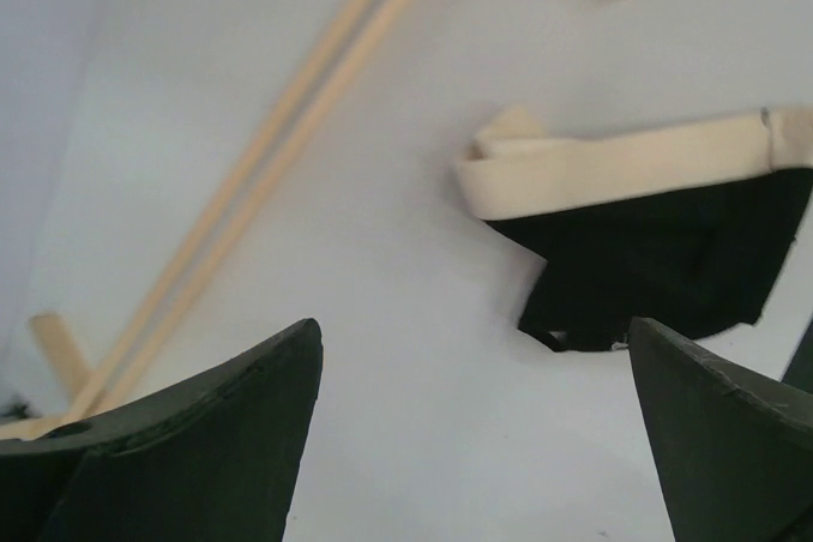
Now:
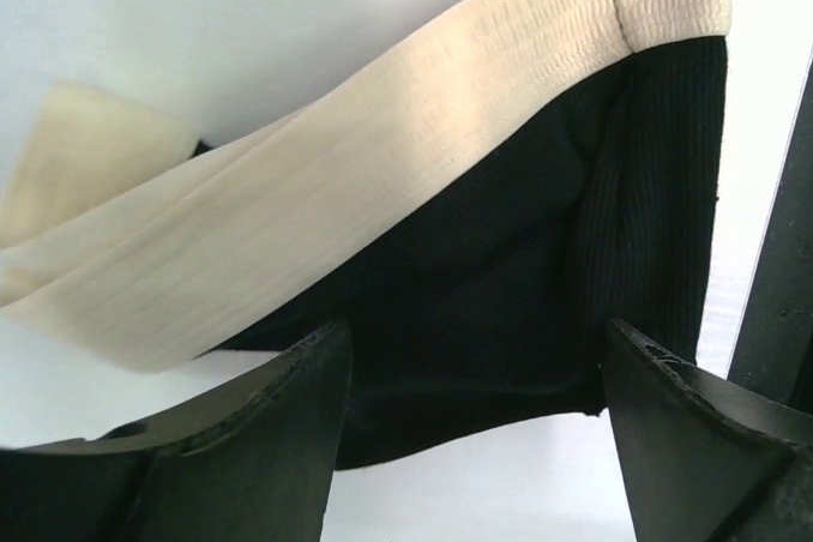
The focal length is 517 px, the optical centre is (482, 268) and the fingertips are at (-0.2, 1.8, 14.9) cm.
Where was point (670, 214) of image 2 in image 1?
[765, 242]
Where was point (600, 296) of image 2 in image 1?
[718, 270]
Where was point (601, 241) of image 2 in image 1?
[726, 245]
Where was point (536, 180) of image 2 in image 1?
[705, 206]
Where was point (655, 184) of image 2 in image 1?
[762, 226]
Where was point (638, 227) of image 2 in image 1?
[747, 244]
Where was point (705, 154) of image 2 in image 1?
[792, 219]
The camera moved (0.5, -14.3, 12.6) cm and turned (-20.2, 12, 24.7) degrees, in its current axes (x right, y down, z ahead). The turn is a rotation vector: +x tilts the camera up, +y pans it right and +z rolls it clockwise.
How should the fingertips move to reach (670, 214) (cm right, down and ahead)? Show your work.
In image 1: (765, 242)
Lens distortion: small
Without the rotation = (765, 242) rotated by (20.2, -12, -24.7) degrees = (587, -38)
Shift in y = -38 - 214 = -252 px
Pixels from centre = -38 - 268 = -306 px
Depth = (focal length * move down - pixels from centre * move ahead) / shift = (517 * (-14.3) - (-306) * 12.6) / (-252) = (-7393.1 - (-3855.6)) / (-252) = -3537.5 / (-252) = 14.0 cm
Right of the camera = (x - centre x) * depth / focal length = (670 - 482) * 14.0 / 517 = 5.1 cm
Down from the camera = (y - centre y) * depth / focal length = (214 - 268) * 14.0 / 517 = -1.5 cm
Offset = (right, down, depth) - fingertips = (5.1, -1.5, 14.0) - (-0.2, 1.8, 14.9) = (5.3, -3.3, -0.9) cm
Between the fingers? no
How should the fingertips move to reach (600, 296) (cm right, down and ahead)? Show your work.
In image 1: (718, 270)
Lens distortion: small
Without the rotation = (718, 270) rotated by (20.2, -12, -24.7) degrees = (554, 10)
Shift in y = 10 - 296 = -286 px
Pixels from centre = 10 - 268 = -258 px
Depth = (focal length * move down - pixels from centre * move ahead) / shift = (517 * (-14.3) - (-258) * 12.6) / (-286) = (-7393.1 - (-3250.8)) / (-286) = -4142.3 / (-286) = 14.5 cm
Right of the camera = (x - centre x) * depth / focal length = (600 - 482) * 14.5 / 517 = 3.3 cm
Down from the camera = (y - centre y) * depth / focal length = (296 - 268) * 14.5 / 517 = 0.8 cm
Offset = (right, down, depth) - fingertips = (3.3, 0.8, 14.5) - (-0.2, 1.8, 14.9) = (3.5, -1.0, -0.4) cm
Between the fingers? maybe
